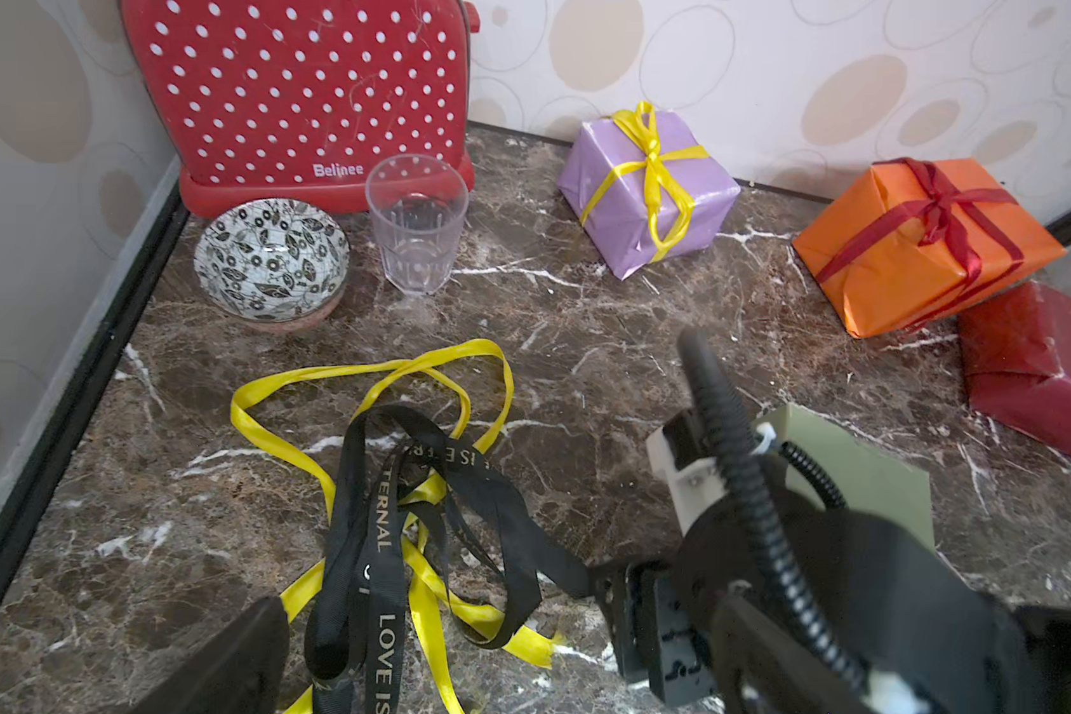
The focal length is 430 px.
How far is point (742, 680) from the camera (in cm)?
8.4
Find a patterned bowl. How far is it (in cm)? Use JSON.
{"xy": [270, 256], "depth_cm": 38.4}
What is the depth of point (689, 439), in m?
0.25
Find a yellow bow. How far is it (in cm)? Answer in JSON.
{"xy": [651, 154], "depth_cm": 42.4}
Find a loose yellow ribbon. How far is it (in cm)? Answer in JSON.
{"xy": [255, 393], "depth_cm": 34.1}
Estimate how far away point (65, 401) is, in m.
0.36
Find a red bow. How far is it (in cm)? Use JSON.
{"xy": [937, 206], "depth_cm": 42.4}
